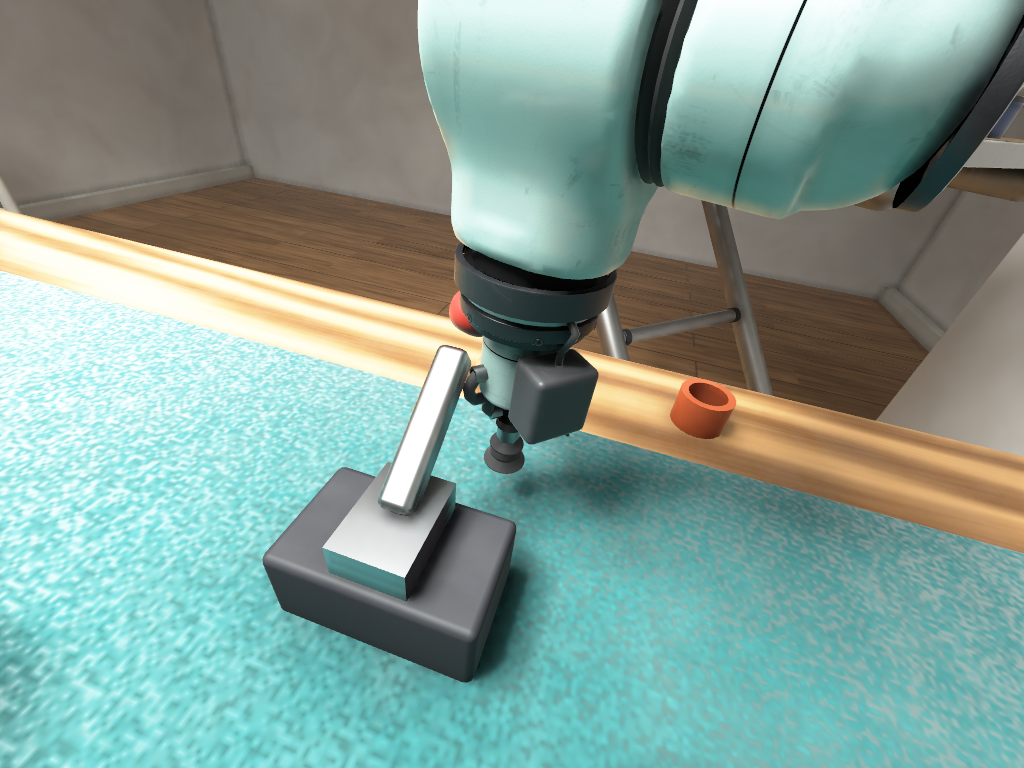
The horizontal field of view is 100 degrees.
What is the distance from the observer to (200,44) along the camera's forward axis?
10.173 ft

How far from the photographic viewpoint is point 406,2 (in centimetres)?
273.3

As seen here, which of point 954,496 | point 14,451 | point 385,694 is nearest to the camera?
point 385,694

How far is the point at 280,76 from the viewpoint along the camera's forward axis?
10.523 feet

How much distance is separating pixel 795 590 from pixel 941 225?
11.356 feet

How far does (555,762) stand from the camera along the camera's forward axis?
172 millimetres

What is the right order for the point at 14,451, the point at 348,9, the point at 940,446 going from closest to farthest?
the point at 14,451, the point at 940,446, the point at 348,9

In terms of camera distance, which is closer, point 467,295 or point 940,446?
point 467,295

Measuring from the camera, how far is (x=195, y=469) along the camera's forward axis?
0.269 metres

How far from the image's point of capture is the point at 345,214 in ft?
10.359

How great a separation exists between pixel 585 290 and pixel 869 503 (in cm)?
30.3

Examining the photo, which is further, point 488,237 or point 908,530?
point 908,530

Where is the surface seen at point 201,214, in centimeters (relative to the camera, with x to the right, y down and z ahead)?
(-204.1, -111.4, 284.5)

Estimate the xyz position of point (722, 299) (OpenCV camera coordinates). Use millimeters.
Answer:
(1256, -504, 2583)

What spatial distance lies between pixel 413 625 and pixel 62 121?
12.476 feet

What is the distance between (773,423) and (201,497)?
1.423 feet

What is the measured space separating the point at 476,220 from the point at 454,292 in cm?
218.3

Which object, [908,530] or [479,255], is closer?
[479,255]

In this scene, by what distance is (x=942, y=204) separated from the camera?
98.59 inches

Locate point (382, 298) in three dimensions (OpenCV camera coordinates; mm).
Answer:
(-640, -423, 2140)

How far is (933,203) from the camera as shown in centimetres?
251.4

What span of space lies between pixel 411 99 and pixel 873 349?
3.247 m

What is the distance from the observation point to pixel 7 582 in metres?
0.205
